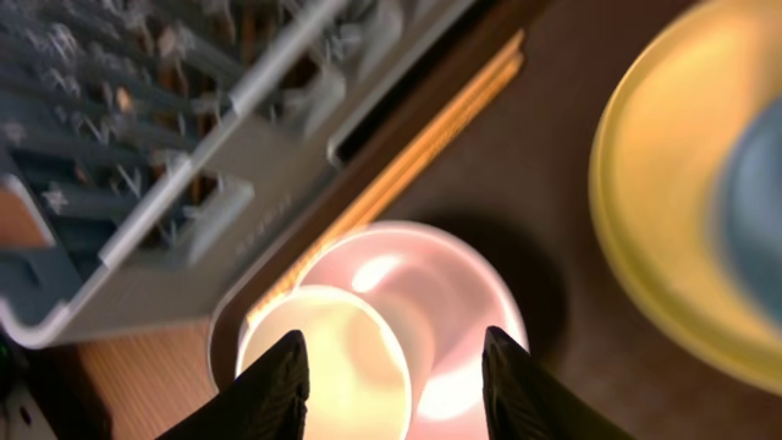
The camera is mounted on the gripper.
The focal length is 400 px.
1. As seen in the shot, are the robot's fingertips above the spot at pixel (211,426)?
yes
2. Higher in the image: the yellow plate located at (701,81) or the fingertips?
the yellow plate located at (701,81)
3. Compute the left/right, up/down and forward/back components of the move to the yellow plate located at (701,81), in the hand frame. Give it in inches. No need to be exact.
right 6, up 2 and forward 5
